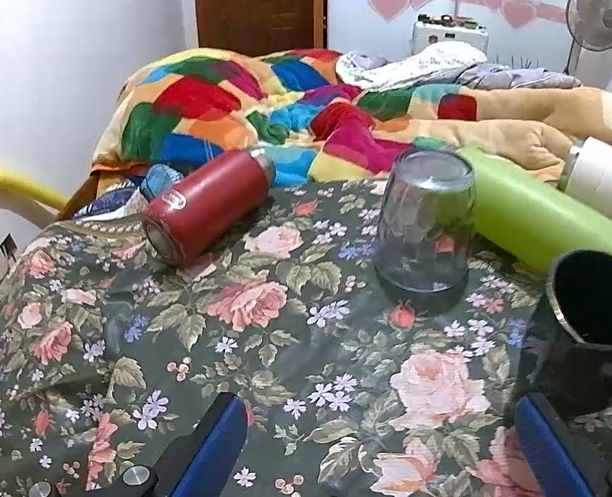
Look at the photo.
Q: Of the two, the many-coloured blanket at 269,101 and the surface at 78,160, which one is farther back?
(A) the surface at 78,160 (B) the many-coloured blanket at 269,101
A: (A)
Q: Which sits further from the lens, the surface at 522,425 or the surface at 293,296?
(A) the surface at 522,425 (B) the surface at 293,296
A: (B)
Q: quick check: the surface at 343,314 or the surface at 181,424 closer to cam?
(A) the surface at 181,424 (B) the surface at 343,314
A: (A)
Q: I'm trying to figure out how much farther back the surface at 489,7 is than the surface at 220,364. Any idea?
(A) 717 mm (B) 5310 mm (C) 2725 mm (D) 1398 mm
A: (D)
